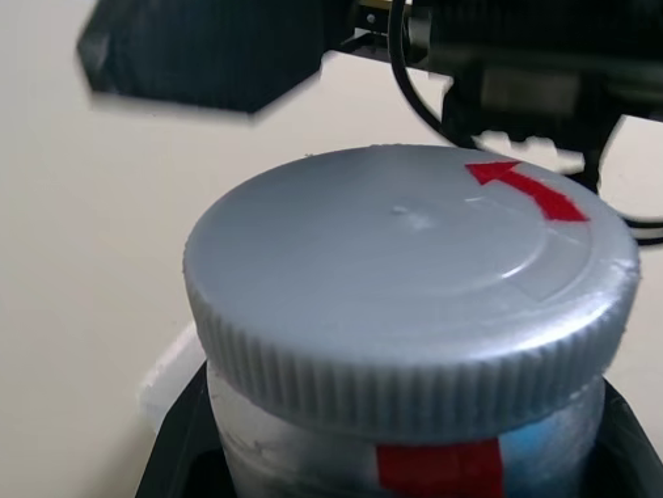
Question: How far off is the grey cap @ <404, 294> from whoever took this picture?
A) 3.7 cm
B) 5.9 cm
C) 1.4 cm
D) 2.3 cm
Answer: B

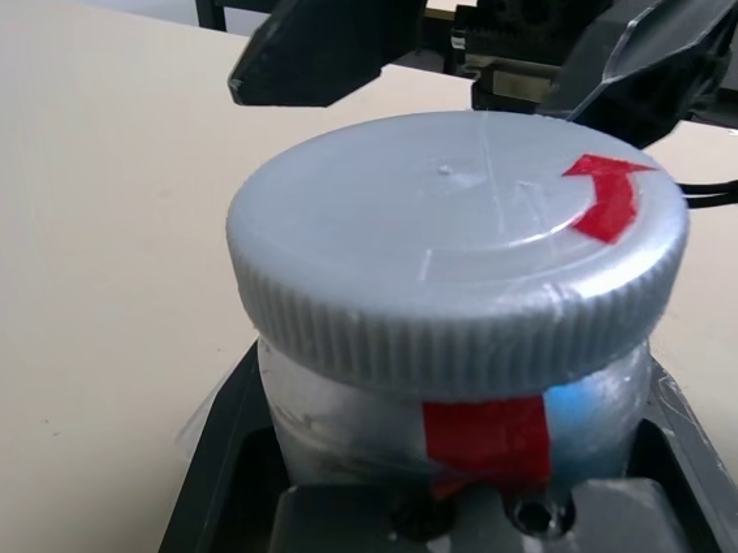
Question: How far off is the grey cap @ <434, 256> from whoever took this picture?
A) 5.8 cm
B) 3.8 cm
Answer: A

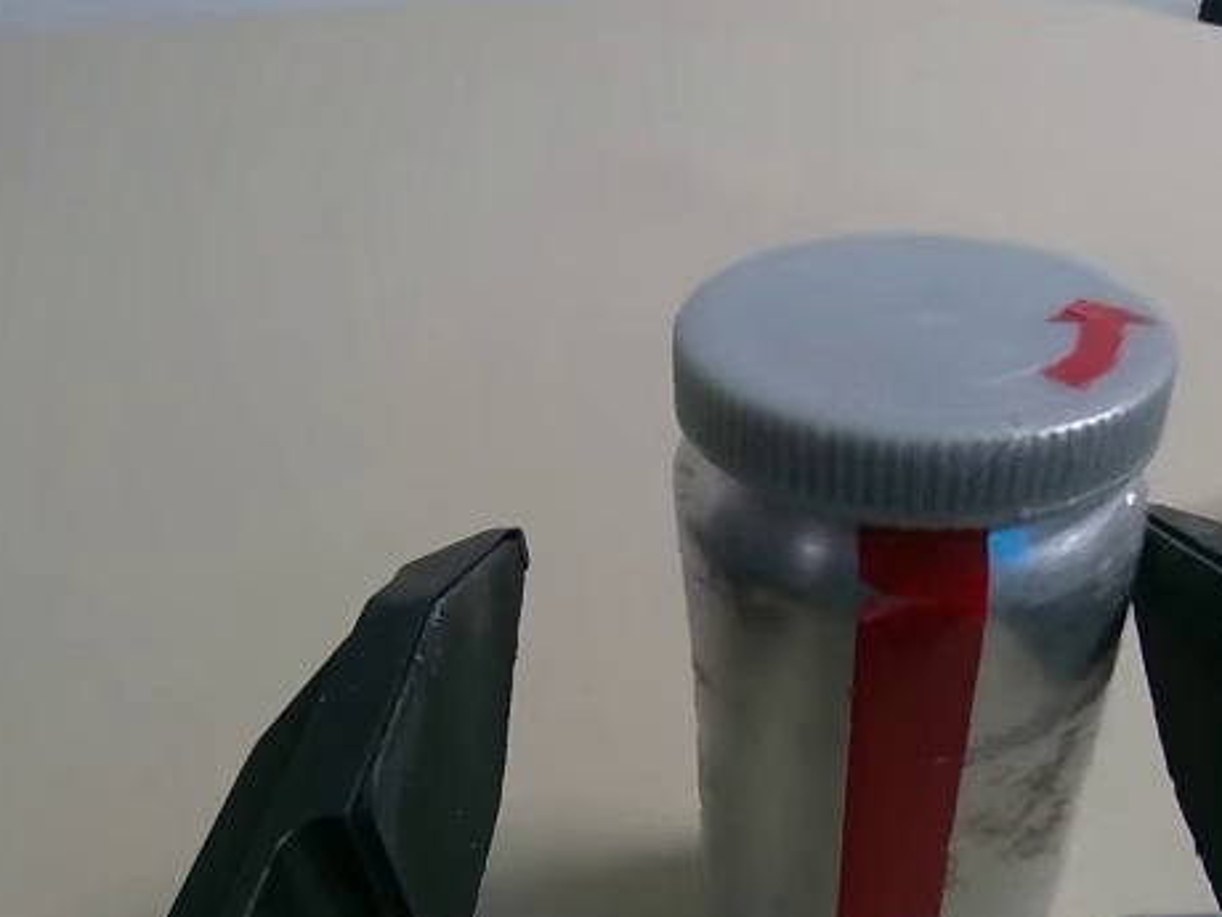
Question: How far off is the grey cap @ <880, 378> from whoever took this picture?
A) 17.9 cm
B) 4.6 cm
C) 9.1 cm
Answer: C

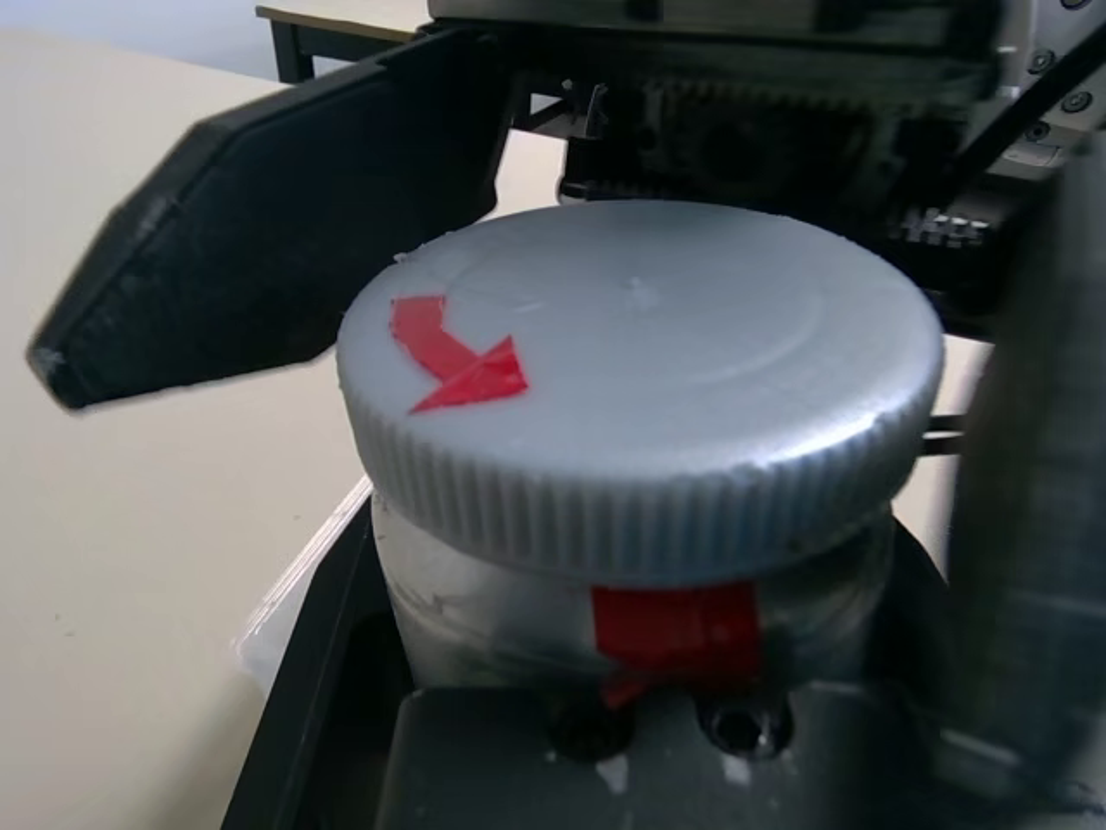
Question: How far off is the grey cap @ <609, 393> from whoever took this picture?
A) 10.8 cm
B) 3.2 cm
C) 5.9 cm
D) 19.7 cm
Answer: C

